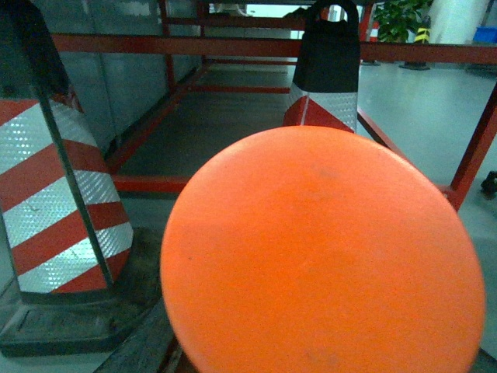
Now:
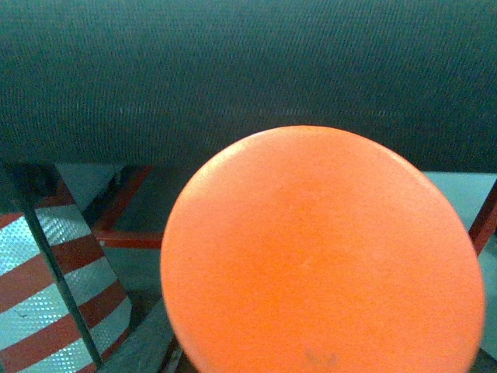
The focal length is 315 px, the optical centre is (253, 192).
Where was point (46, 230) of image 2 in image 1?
[58, 123]
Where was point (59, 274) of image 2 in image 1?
[69, 168]
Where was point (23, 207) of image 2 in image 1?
[38, 94]
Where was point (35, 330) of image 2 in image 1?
[46, 226]
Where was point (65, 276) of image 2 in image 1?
[75, 171]
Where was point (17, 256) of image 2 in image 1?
[32, 144]
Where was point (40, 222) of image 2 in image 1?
[53, 113]
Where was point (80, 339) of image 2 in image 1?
[87, 238]
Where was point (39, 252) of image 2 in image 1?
[51, 141]
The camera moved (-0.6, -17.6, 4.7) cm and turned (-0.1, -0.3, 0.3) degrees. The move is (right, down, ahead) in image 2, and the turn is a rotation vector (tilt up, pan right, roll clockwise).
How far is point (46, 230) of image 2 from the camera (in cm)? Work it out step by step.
Same point in image 1: (58, 123)
Lens distortion: small
Corrected for the turn = (58, 123) rotated by (0.1, 0.3, -0.3) degrees = (60, 124)
Parallax in y = 124 − 230 = -106 px
Pixels from centre = 124 − 192 = -68 px
Depth = (focal length × move down − pixels from centre × move ahead) ÷ parallax = (315 × (-17.6) − (-68) × 4.7) ÷ (-106) = (-5544 − (-319.6)) ÷ (-106) = -5224.4 ÷ (-106) = 49.3 cm
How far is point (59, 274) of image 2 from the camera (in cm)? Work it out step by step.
Same point in image 1: (69, 168)
Lens distortion: small
Corrected for the turn = (69, 168) rotated by (0.1, 0.3, -0.3) degrees = (71, 168)
Parallax in y = 168 − 274 = -106 px
Pixels from centre = 168 − 192 = -24 px
Depth = (focal length × move down − pixels from centre × move ahead) ÷ parallax = (315 × (-17.6) − (-24) × 4.7) ÷ (-106) = (-5544 − (-112.8)) ÷ (-106) = -5431.2 ÷ (-106) = 51.2 cm
